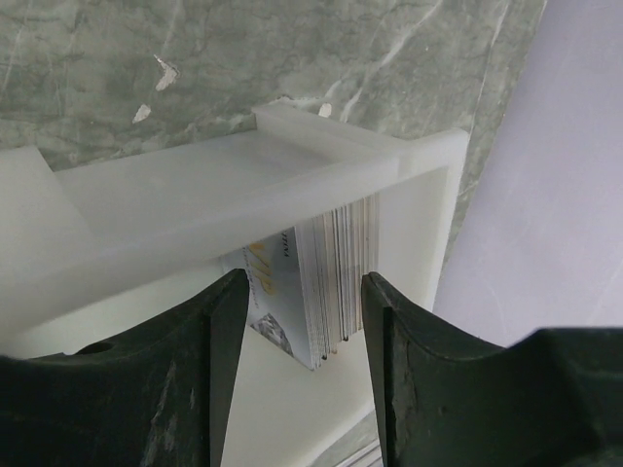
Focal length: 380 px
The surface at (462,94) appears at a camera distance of 26.2 cm.
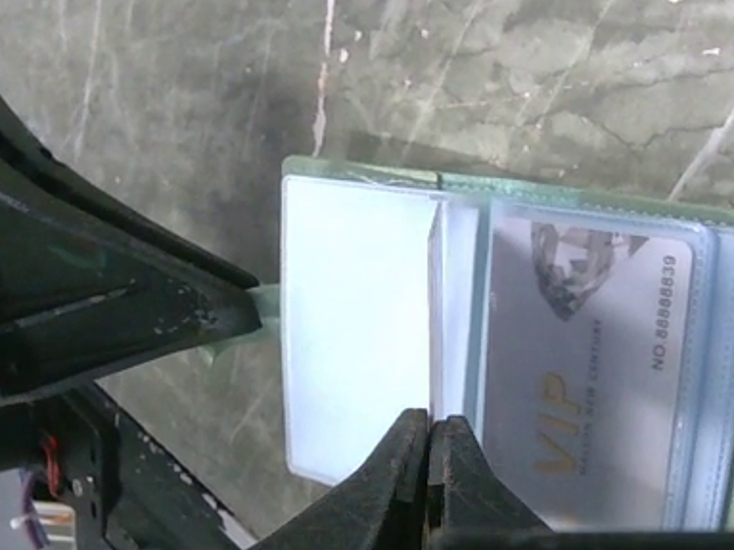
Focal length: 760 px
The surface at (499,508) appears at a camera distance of 9.1 cm.
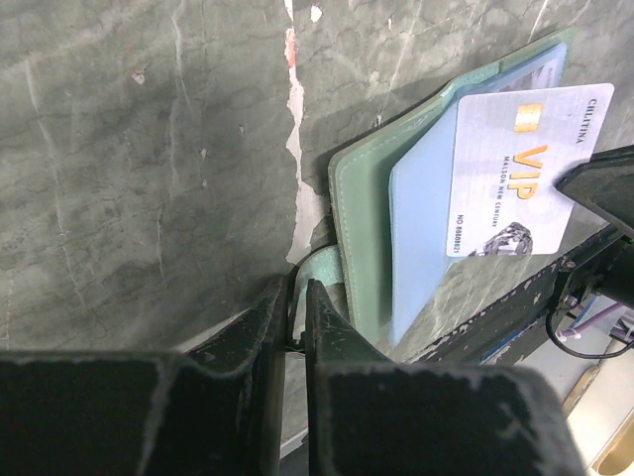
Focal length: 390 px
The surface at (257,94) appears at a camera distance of 11.3 cm.
